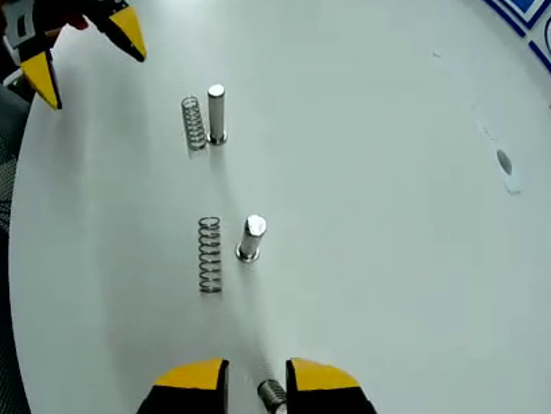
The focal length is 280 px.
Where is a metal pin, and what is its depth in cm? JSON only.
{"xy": [216, 92], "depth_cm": 17.8}
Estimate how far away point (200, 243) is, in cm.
20.2
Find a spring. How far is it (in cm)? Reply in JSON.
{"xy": [209, 224], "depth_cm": 20.7}
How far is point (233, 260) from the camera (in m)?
0.20
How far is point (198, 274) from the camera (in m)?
0.19
